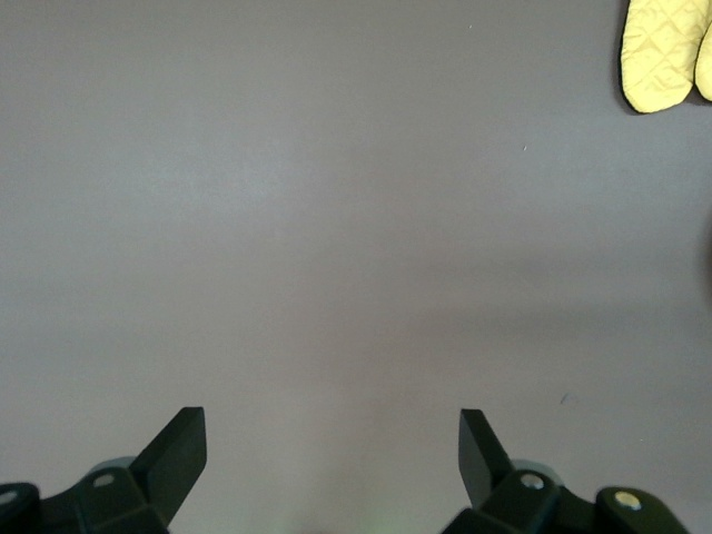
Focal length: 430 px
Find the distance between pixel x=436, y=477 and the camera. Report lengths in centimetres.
It's about 67.4 cm away.
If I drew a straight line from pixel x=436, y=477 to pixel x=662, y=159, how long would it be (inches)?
Somewhere around 22.6 in.
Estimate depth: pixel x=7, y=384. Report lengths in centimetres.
The depth is 66.8 cm.
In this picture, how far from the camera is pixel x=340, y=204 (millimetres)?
That's 619 mm.
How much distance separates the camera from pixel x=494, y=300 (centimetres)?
Approximately 63.4 cm.
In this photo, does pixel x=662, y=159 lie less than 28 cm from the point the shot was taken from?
no
